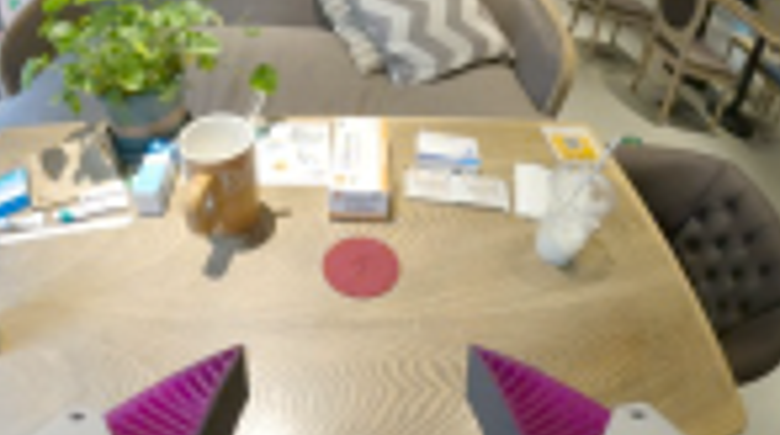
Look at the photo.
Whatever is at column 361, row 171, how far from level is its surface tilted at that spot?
Approximately 1 deg
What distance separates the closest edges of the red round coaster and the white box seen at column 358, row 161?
Approximately 33 mm
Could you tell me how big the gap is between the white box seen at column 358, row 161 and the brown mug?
Approximately 89 mm
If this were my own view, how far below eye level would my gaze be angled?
Approximately 46 deg
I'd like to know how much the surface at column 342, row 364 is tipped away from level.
Approximately 0 deg
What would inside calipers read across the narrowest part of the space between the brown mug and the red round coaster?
Approximately 93 mm
